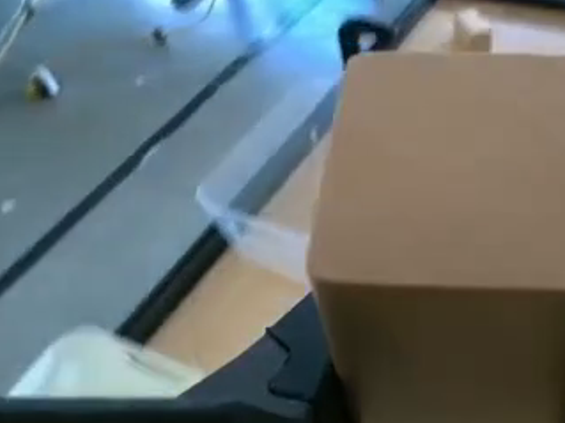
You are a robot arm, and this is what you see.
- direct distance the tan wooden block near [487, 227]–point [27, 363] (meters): 1.75
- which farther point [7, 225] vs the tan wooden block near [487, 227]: point [7, 225]
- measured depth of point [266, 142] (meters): 0.58
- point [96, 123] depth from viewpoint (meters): 2.47
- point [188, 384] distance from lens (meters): 0.39
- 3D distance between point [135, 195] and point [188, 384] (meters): 1.73
